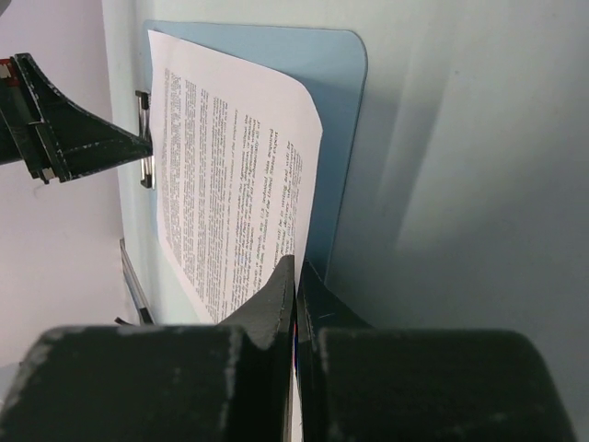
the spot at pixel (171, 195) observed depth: 31.5 cm
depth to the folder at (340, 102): 11.4 cm
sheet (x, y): (231, 174)
